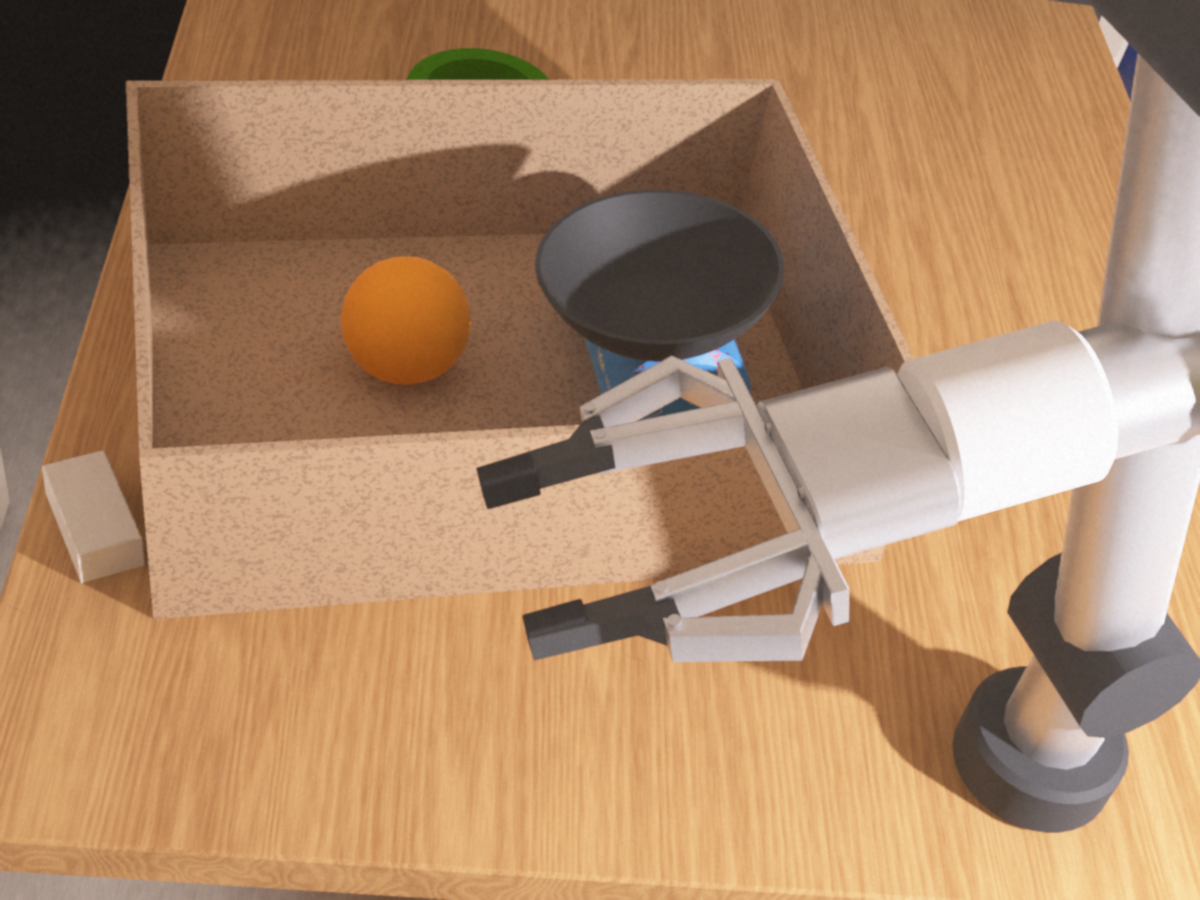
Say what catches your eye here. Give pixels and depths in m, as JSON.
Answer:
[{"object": "box", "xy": [93, 516], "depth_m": 0.859}]

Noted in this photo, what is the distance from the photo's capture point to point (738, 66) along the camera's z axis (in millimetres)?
1282

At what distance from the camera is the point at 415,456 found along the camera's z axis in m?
0.800

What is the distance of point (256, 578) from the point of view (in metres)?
0.842

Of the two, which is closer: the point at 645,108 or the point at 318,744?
the point at 318,744

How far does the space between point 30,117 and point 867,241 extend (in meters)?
1.633

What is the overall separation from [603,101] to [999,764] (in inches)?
18.60

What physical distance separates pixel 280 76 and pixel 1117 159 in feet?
2.065

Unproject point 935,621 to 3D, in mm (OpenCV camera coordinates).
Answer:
(186, 95, 920)

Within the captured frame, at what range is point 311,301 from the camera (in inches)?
40.37

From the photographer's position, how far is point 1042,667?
0.782 m

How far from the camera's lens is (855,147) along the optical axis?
4.030ft

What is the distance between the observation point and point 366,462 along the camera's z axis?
2.613 ft

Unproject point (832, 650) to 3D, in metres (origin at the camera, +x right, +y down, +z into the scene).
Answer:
(0.125, 0.108, 0.895)

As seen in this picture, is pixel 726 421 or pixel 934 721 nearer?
pixel 726 421

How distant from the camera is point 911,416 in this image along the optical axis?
0.583m

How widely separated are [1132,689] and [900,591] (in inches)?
7.71

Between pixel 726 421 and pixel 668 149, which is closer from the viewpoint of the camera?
pixel 726 421
